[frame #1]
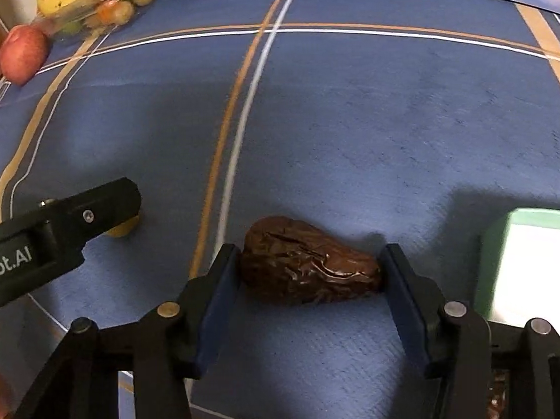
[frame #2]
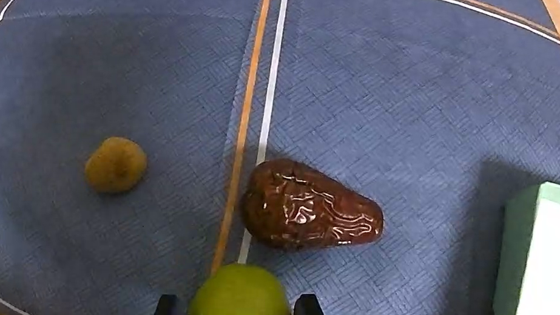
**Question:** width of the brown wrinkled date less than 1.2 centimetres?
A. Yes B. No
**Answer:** B. No

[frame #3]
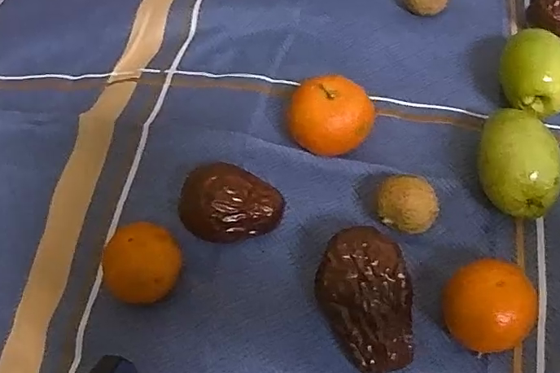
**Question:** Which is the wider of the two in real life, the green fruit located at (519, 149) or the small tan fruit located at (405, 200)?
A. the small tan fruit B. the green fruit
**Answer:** B. the green fruit

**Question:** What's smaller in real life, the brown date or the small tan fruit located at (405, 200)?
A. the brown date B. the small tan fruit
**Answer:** B. the small tan fruit

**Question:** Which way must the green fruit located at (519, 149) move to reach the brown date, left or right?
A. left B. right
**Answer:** A. left

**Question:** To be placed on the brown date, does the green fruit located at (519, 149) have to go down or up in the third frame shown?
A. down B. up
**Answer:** A. down

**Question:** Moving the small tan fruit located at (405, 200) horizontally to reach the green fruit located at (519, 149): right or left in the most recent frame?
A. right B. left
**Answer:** A. right

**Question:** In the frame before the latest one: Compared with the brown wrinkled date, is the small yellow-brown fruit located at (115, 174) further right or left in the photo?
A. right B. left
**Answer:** B. left

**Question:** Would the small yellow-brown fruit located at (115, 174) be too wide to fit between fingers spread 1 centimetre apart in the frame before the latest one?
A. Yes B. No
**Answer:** A. Yes

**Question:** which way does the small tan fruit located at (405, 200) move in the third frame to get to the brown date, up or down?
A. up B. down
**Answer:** B. down

